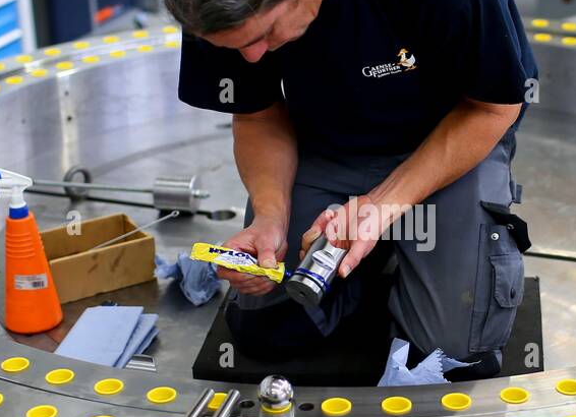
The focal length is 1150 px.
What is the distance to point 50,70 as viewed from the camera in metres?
2.76

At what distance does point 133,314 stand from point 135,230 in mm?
301

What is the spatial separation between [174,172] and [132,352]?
88 centimetres

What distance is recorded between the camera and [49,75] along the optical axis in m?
2.73

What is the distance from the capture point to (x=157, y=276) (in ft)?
7.43

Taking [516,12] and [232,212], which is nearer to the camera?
[516,12]

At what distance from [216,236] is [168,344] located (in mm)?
440

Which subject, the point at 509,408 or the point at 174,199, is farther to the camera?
the point at 174,199

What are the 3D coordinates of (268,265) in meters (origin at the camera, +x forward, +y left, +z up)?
(1.76, 0.03, -0.09)

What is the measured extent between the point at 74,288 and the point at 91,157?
720 millimetres

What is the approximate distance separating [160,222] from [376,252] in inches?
26.3

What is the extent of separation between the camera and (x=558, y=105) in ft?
9.47

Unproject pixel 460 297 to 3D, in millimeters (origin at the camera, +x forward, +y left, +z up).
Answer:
(1807, -272, -141)

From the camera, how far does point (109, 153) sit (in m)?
2.87

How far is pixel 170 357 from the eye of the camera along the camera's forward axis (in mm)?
1998

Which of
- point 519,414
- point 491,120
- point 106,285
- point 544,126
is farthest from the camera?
point 544,126

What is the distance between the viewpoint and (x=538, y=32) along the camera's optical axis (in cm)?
287

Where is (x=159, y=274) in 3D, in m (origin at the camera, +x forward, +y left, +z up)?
(2.24, 0.25, -0.13)

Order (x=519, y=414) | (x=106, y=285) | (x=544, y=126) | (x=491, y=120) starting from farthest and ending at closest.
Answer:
(x=544, y=126)
(x=106, y=285)
(x=491, y=120)
(x=519, y=414)

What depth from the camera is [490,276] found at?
5.95 feet

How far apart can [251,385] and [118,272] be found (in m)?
0.82

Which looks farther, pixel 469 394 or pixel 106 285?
pixel 106 285

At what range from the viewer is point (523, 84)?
1.70 m
